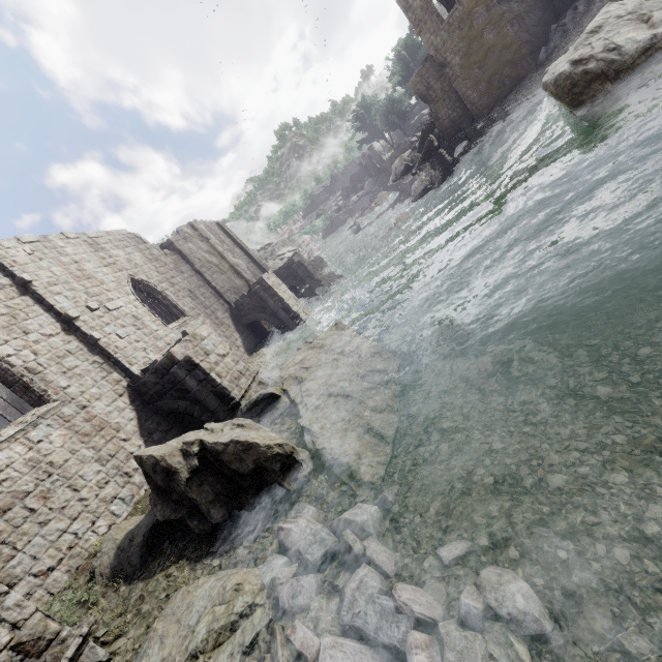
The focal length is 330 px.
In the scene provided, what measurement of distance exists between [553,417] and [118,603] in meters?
8.78

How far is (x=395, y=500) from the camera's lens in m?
5.55

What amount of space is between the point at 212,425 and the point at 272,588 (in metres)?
4.01

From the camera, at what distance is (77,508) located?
866cm

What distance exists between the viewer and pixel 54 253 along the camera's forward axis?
13.4 m

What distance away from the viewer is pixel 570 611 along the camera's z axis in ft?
10.7

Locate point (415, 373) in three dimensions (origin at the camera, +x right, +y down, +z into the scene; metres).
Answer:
(2.15, 1.10, 8.46)

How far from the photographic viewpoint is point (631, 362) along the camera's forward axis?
5.12 metres

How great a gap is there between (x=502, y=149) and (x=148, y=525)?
1012 inches

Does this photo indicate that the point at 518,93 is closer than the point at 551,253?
No

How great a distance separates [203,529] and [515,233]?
13145mm

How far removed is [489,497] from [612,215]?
8.58m

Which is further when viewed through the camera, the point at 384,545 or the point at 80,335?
the point at 80,335

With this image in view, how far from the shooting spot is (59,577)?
299 inches

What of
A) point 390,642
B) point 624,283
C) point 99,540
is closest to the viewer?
point 390,642

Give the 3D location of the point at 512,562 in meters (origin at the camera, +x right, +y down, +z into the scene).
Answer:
(2.14, 2.72, 3.90)

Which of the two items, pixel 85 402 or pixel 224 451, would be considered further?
pixel 85 402

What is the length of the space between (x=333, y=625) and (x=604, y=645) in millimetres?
2828

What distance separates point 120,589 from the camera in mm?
6836

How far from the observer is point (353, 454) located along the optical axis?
6.68 meters

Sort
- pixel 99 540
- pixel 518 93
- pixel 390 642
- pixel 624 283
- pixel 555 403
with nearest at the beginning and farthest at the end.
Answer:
1. pixel 390 642
2. pixel 555 403
3. pixel 624 283
4. pixel 99 540
5. pixel 518 93

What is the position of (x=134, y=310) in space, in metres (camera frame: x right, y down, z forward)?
(-8.79, -0.90, 14.84)

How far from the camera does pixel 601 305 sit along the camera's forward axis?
6496 millimetres
